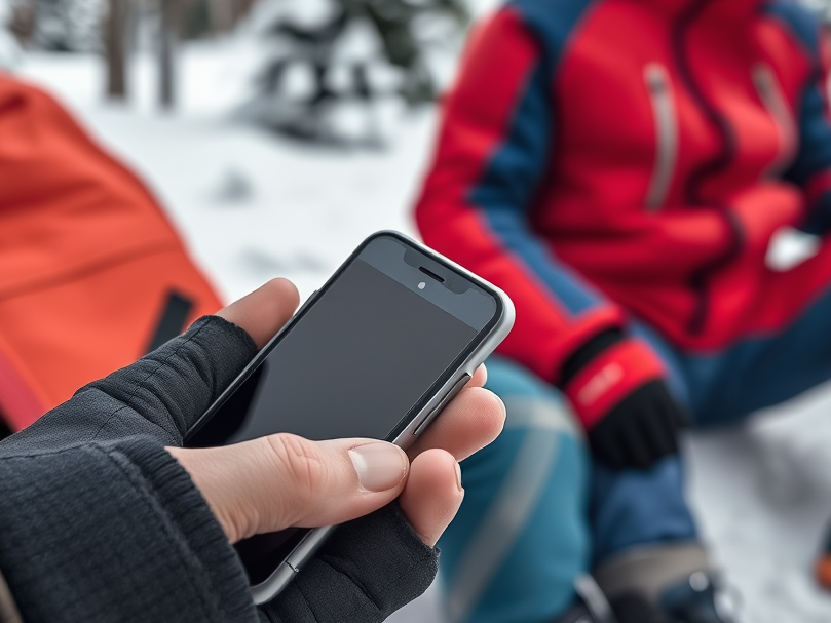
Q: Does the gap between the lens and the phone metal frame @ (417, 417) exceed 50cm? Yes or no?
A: no
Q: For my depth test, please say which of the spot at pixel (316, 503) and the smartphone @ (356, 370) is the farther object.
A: smartphone @ (356, 370)
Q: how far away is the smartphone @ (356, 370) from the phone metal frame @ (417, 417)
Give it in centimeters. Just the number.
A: 3.3
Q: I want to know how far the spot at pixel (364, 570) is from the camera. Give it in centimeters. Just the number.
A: 35.0
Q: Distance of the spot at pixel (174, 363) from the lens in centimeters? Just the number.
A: 35.6
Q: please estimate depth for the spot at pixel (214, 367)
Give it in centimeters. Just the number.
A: 36.6
